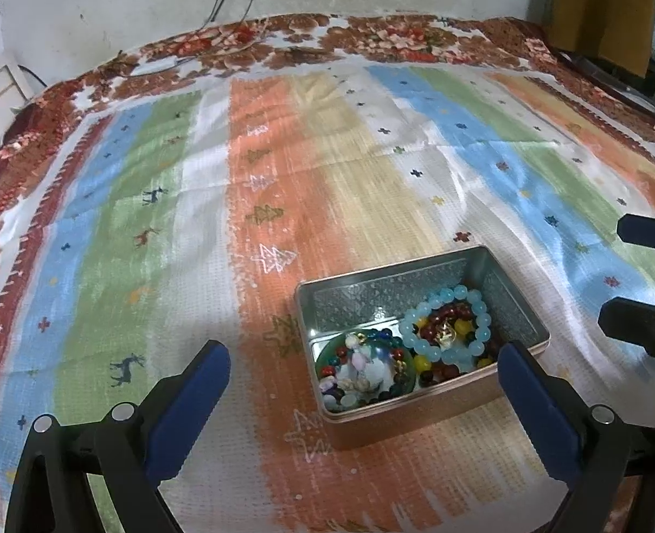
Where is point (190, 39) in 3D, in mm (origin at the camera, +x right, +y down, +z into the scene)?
(-448, -688, 795)

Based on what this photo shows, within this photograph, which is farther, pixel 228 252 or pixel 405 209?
pixel 405 209

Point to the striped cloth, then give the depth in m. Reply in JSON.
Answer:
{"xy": [302, 164], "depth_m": 0.412}

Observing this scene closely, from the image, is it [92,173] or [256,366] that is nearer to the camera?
[256,366]

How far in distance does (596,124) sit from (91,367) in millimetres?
1015

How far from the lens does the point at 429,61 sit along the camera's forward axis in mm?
744

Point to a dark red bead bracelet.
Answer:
[447,314]

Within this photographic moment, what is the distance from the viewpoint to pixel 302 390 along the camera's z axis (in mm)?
222

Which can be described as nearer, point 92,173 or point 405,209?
point 405,209

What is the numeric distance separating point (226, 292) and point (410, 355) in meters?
0.16

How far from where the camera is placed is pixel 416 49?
0.79 m

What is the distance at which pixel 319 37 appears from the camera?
2.619 ft

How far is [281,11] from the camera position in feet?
2.75

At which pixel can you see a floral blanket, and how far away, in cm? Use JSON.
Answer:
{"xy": [385, 35], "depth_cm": 81.5}

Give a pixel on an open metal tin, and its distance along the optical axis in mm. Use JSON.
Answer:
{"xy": [511, 298], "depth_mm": 197}

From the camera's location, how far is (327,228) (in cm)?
33.3

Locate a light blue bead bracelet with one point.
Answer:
[476, 322]

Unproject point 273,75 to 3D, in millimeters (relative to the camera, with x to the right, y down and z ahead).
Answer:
(-132, -428, 659)

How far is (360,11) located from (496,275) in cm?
109.8

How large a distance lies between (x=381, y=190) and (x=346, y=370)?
0.22 m

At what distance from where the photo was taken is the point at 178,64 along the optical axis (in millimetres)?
742

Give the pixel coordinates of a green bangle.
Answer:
[322, 357]

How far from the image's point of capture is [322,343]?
24.6cm
